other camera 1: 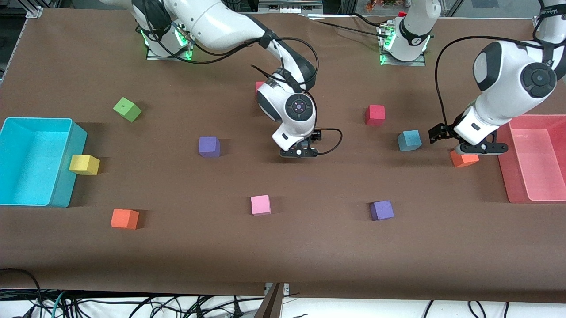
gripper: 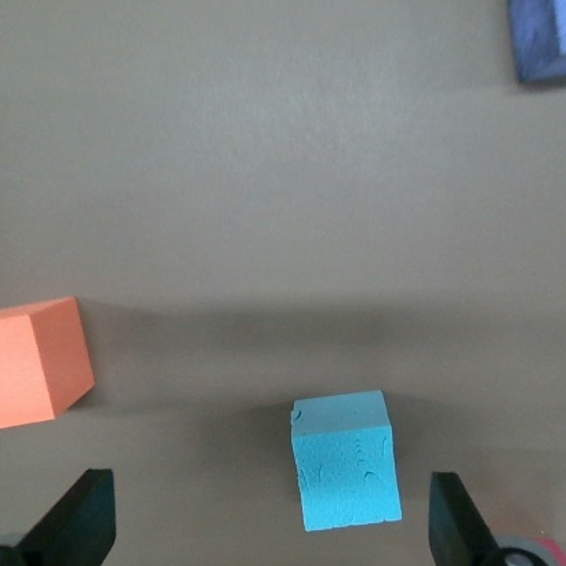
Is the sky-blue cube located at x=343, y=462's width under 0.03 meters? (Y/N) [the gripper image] N
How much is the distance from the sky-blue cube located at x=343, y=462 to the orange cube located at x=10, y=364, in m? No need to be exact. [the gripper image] ~0.19 meters
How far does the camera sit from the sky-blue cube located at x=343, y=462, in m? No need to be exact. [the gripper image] Somewhere near 0.30 meters.
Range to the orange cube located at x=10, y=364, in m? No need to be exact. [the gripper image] Depth: 0.30 meters.
